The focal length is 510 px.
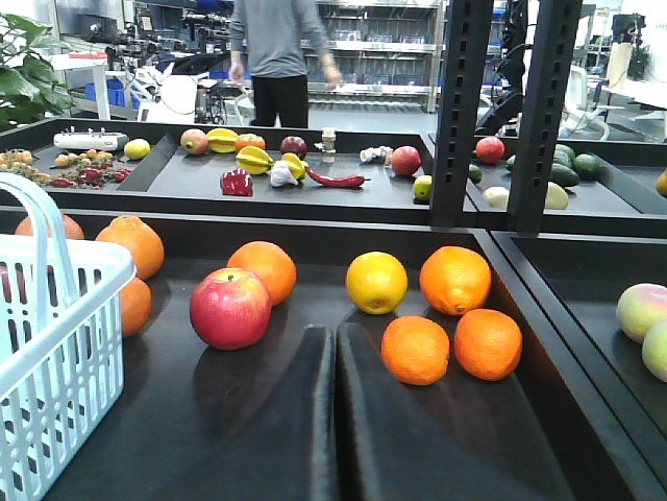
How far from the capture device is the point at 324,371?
0.094 m

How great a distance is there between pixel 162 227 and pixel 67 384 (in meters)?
0.442

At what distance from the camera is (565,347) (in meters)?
0.517

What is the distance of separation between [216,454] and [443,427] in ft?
1.553

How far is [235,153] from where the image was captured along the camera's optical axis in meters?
1.522

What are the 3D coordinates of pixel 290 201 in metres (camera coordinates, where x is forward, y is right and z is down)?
(0.915, -0.073, -0.057)

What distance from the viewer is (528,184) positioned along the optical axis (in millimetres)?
796

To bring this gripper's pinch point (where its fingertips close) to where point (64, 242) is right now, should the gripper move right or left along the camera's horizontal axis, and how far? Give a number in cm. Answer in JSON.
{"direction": "left", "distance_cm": 19.2}

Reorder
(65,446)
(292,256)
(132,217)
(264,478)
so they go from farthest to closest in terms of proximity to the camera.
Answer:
(292,256) → (132,217) → (65,446) → (264,478)

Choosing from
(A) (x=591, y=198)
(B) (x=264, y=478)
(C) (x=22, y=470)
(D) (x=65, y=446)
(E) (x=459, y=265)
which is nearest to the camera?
(B) (x=264, y=478)

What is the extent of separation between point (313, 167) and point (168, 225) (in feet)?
2.109

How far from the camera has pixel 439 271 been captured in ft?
2.210

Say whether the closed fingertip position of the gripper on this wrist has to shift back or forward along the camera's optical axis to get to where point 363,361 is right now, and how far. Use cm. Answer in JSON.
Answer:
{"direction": "back", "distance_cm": 2.3}

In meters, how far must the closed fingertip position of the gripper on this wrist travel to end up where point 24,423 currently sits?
0.331

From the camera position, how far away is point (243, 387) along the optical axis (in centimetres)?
54.2

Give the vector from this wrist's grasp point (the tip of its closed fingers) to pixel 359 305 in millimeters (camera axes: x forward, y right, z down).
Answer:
(562, 36, 64)

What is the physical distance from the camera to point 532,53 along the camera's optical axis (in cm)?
76.8

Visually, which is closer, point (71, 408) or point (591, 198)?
point (71, 408)

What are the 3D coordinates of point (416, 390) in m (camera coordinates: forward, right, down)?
(0.547, 0.090, 0.165)

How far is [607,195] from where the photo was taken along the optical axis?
1.257 meters

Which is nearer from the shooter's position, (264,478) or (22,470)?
(264,478)

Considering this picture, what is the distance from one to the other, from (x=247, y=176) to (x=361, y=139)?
1.816ft

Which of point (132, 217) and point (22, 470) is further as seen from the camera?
point (132, 217)

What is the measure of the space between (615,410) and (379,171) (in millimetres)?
1019

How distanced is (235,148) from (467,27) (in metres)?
0.932

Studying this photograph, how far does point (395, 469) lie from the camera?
0.065 metres

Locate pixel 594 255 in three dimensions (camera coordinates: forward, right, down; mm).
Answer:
(799, 404, 32)
